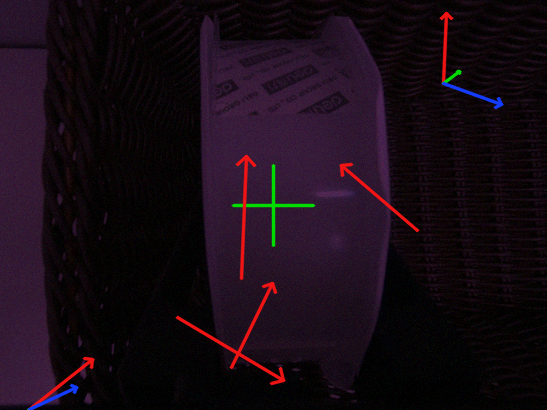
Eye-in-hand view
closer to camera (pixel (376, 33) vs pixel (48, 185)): pixel (48, 185)
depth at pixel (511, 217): 23.8 centimeters
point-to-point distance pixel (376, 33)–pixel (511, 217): 14.5 centimeters
